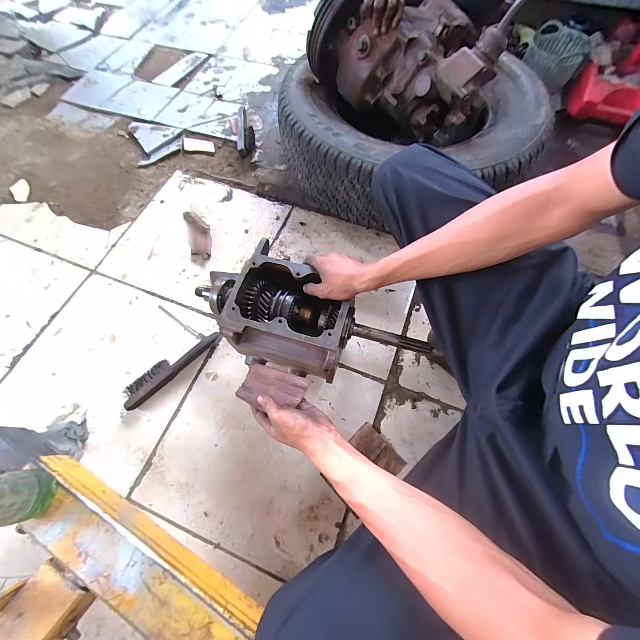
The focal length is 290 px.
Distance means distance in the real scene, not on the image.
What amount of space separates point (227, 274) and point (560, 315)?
68.2cm

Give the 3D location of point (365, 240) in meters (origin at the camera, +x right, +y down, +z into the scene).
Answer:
(0.125, -0.220, 0.811)

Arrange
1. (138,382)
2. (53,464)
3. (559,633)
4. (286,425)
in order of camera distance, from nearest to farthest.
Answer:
(559,633) < (286,425) < (53,464) < (138,382)

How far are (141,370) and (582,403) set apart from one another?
2.472ft

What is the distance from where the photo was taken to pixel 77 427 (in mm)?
574

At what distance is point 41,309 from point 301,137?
761mm

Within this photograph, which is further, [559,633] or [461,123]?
[461,123]

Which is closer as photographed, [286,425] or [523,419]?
[523,419]

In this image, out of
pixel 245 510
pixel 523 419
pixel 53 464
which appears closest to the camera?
pixel 523 419

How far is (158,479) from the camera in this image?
22.96 inches

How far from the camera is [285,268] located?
21.25 inches

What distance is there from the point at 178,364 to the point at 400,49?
0.853m

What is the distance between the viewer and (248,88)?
107.2cm

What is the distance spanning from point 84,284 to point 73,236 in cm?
16.6

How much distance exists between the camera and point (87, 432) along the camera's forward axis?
59.6 cm

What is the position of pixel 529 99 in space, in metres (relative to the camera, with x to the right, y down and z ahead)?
(0.522, -0.551, 0.733)

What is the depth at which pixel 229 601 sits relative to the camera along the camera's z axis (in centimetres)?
39.6

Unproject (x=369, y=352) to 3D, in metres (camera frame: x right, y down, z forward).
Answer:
(0.115, 0.076, 0.684)

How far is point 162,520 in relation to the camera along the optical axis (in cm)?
55.7

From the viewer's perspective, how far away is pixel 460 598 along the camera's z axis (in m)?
0.238

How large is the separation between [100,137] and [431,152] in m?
1.102

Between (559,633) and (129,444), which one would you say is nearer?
(559,633)

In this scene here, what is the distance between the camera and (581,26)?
1018 millimetres
